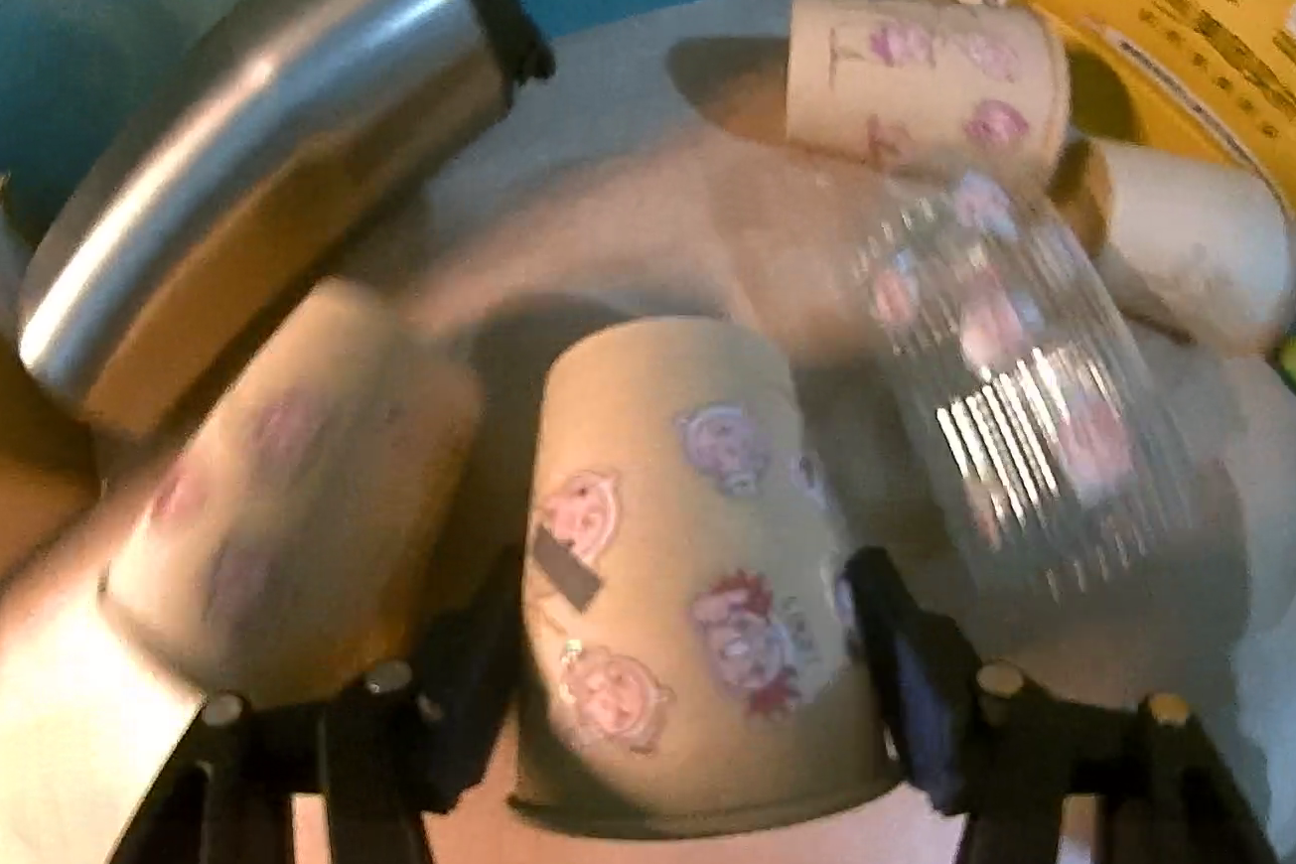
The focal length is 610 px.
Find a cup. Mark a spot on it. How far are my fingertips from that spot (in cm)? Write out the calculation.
Where the fingertips would meet: at (688, 573), depth ~ 13.1 cm
Cup: at (695, 691), depth ~ 7.7 cm
Forward = object depth - fingertip depth = 7.7 - 13.1 = -5.4 cm
Right of the fingertips ~ 0.1 cm
Down from the fingertips ~ 0.3 cm
Straight-line distance = sqrt(forward**2 + right**2 + down**2) = sqrt((-5.4)**2 + 0.1**2 + 0.3**2) = 5.4 cm
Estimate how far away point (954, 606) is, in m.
0.140
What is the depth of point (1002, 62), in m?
0.135
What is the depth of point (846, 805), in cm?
7.1
